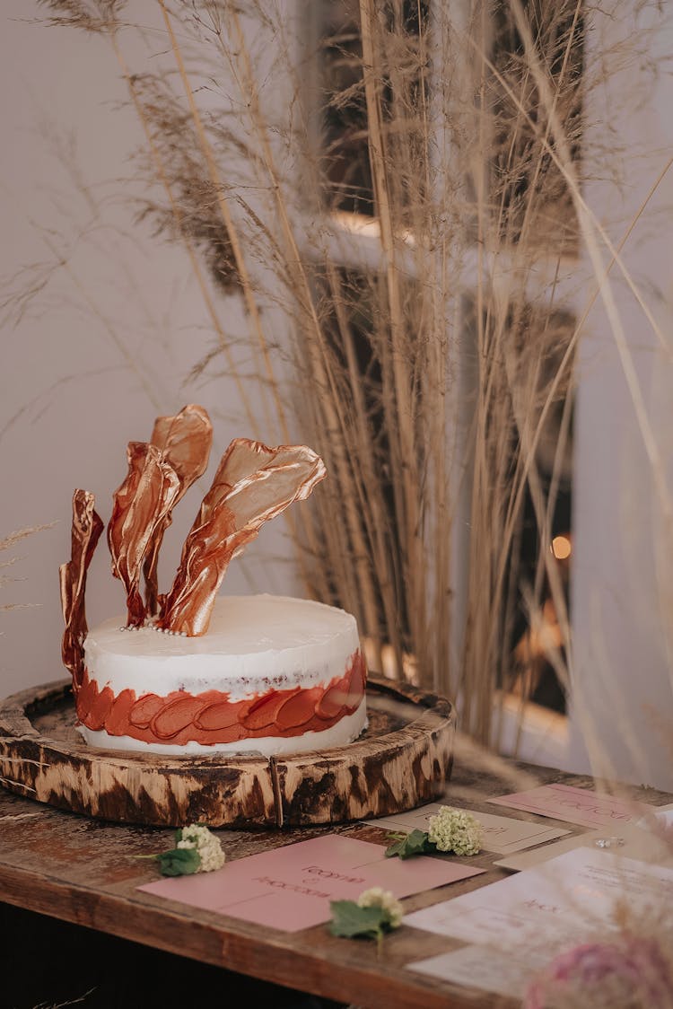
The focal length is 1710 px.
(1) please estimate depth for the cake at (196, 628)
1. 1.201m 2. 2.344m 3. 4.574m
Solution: 1
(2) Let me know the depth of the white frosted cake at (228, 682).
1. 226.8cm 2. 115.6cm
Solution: 2
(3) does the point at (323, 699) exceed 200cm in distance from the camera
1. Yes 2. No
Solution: 2
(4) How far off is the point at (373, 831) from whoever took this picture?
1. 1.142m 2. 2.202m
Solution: 1
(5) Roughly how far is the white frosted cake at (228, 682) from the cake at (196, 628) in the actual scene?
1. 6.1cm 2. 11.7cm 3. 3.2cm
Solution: 1
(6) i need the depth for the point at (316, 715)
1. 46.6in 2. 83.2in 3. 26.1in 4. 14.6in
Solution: 1
